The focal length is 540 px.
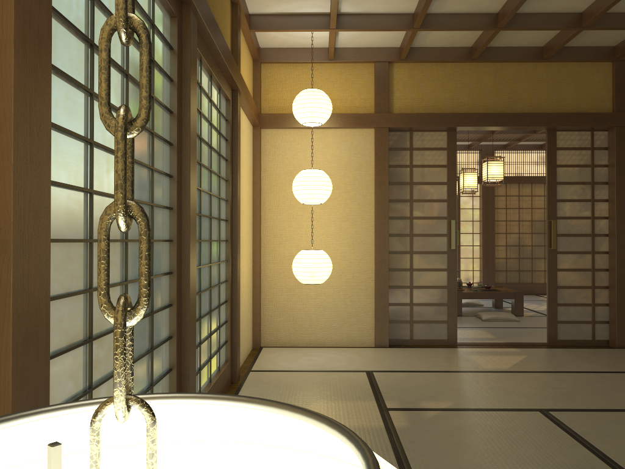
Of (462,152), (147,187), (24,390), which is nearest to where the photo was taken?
(24,390)

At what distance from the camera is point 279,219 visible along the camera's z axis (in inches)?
218

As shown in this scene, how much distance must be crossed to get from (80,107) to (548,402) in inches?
132

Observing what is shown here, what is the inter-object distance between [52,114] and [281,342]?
4.37 m

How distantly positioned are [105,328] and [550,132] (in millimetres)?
5172

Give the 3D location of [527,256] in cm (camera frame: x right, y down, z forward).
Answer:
(430, 45, 1082)

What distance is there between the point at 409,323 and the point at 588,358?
167cm

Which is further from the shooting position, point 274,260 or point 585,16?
point 274,260

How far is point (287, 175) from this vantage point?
5.55 meters

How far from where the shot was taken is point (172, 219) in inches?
99.6

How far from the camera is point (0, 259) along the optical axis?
3.62 feet

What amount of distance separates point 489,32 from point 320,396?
3.50 meters

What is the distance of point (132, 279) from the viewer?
2002mm

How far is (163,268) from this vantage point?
243cm

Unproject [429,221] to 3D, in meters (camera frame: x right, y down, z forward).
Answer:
(1.22, -0.14, 5.65)

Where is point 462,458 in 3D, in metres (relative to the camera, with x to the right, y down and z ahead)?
(0.74, 1.10, 2.67)

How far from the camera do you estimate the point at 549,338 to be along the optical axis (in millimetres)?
5611

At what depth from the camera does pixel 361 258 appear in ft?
18.1

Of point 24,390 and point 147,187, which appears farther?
point 147,187

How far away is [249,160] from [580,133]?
3442mm

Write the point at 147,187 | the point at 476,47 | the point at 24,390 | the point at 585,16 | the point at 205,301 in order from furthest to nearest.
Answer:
the point at 476,47 → the point at 585,16 → the point at 205,301 → the point at 147,187 → the point at 24,390

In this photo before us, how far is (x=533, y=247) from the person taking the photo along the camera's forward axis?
35.5ft

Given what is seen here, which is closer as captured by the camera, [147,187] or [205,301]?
[147,187]
